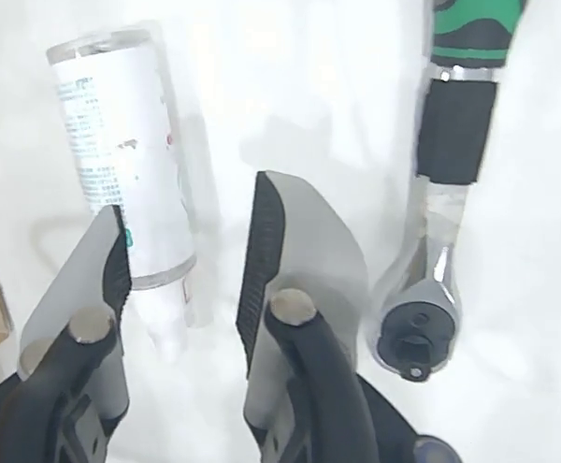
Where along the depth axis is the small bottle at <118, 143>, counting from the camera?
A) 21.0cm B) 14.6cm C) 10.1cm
B
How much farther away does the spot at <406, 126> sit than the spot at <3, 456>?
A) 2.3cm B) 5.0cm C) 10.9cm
C
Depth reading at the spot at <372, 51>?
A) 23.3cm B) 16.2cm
B
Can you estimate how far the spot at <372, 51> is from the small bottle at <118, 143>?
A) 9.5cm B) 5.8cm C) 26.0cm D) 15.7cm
A
